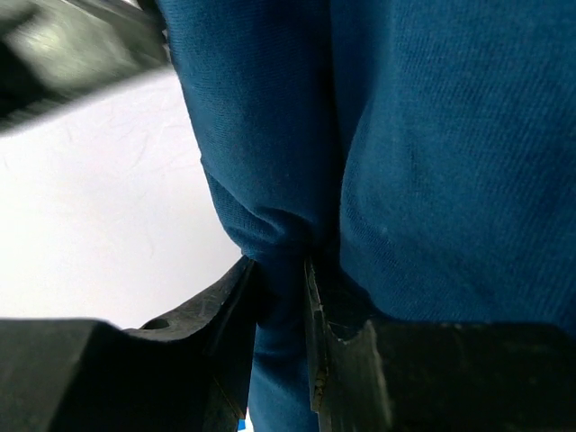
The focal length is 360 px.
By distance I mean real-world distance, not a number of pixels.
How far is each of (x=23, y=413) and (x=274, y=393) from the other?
12.4 cm

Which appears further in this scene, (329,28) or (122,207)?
(122,207)

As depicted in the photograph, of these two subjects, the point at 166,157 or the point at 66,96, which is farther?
the point at 166,157

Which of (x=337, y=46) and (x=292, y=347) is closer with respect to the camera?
(x=337, y=46)

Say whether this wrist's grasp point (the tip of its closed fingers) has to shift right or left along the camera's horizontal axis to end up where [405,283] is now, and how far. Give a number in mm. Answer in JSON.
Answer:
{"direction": "right", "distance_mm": 33}

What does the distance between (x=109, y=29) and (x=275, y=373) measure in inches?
4.97

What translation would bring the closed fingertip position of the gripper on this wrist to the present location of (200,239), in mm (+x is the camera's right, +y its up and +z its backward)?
(-164, -27, -479)

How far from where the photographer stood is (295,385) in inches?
5.38

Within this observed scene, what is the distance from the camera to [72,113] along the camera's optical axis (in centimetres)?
50.4

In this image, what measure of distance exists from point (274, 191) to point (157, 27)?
0.185 feet

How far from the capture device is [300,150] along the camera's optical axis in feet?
0.37

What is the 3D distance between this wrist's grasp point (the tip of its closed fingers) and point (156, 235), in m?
0.51

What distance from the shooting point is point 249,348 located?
112 mm

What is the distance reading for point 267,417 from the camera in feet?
0.48

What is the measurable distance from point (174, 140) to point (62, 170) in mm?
170

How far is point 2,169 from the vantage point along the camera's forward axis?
50.7cm

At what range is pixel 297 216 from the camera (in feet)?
0.40

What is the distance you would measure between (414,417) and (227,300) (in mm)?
69

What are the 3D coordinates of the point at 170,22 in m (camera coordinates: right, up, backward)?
(-0.033, 0.050, -0.092)

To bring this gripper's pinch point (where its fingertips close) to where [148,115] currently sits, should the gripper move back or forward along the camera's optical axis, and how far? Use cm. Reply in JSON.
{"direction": "forward", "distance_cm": 38.3}

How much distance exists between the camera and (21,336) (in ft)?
0.11

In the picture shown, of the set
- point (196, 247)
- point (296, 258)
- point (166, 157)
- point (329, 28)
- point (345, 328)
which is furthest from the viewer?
point (196, 247)

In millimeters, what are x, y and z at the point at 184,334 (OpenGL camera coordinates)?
(-20, -22, -64)

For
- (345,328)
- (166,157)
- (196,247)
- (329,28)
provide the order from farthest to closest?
(196,247)
(166,157)
(329,28)
(345,328)

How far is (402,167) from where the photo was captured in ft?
0.28

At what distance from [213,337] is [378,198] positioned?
0.05 metres

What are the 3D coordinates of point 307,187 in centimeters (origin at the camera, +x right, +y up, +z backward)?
(0.4, 0.9, -11.7)
